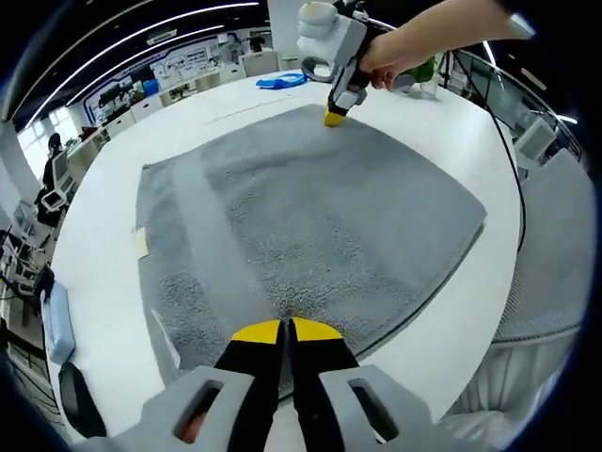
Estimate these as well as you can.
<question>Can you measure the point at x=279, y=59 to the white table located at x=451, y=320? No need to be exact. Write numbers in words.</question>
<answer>two hundred forty-six centimetres</answer>
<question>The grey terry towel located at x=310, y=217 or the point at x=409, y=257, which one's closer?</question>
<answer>the point at x=409, y=257</answer>
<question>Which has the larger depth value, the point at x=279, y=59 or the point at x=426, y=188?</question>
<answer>the point at x=279, y=59</answer>
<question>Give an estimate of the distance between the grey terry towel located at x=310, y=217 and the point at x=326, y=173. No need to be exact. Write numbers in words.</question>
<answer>seven centimetres</answer>
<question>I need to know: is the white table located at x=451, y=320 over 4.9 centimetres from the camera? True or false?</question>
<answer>true</answer>
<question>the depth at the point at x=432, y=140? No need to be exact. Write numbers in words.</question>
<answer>twenty-eight centimetres</answer>
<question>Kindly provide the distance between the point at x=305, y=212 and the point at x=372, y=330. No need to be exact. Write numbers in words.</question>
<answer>eleven centimetres</answer>
